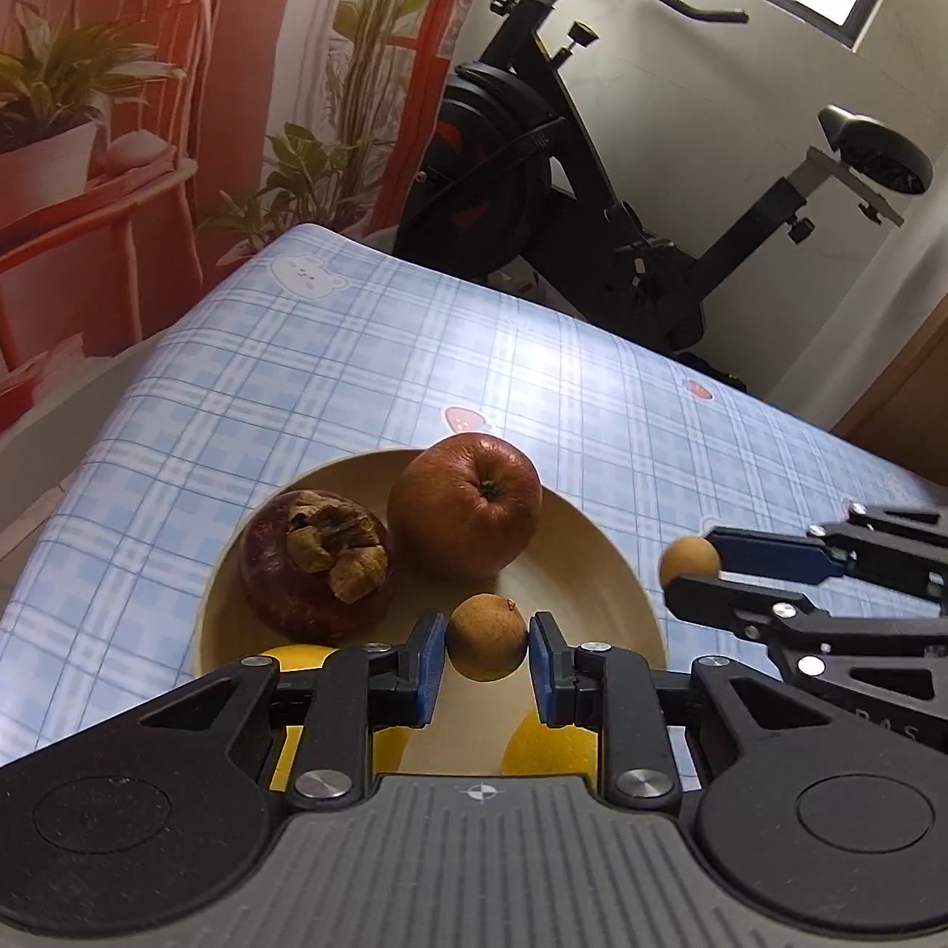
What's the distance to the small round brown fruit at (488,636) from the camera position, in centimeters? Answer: Its depth is about 14 cm.
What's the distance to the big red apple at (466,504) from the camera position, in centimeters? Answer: Its depth is about 20 cm.
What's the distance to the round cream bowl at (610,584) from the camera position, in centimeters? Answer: Its depth is about 25 cm.
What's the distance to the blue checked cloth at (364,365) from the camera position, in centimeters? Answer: Its depth is about 31 cm.
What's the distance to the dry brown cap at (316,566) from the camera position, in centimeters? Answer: Its depth is about 17 cm.
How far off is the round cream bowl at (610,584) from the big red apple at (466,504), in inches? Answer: Looks like 3 in.
